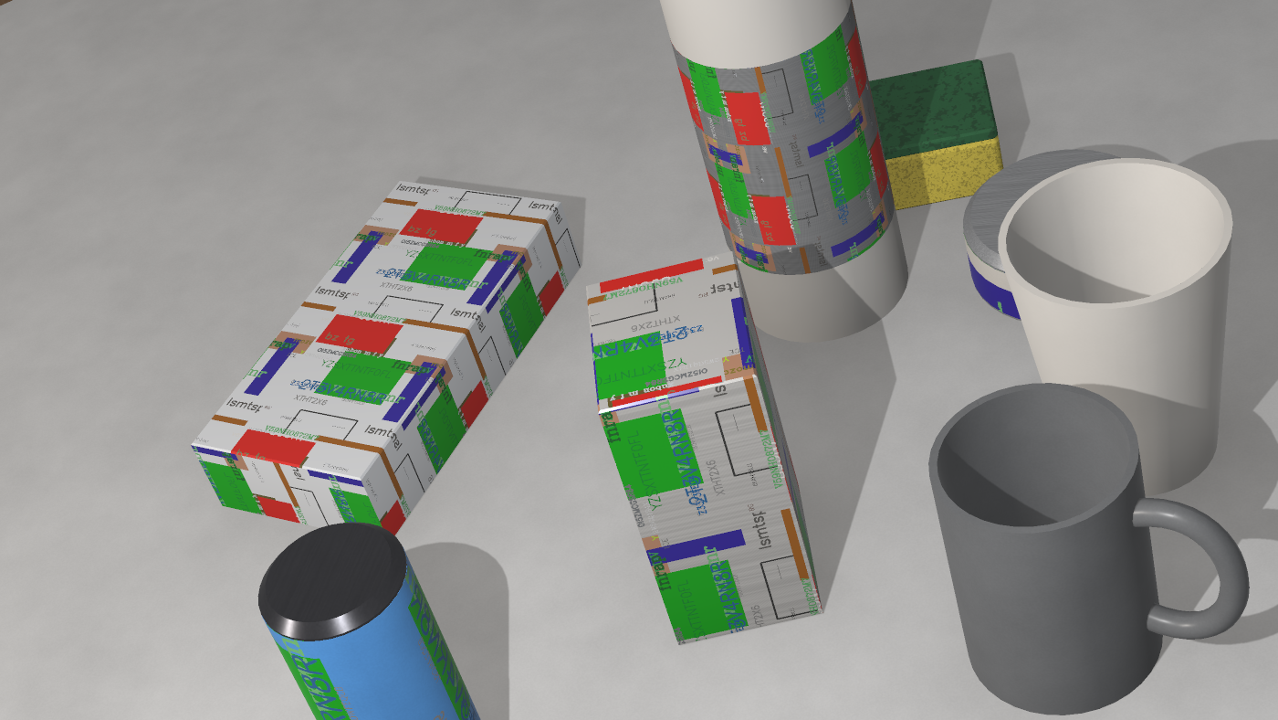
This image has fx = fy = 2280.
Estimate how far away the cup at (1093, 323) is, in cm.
84.9
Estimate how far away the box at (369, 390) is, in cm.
107.0
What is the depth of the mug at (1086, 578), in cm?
83.7
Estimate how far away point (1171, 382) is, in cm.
84.5
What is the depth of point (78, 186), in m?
1.238
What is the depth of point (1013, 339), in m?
0.976
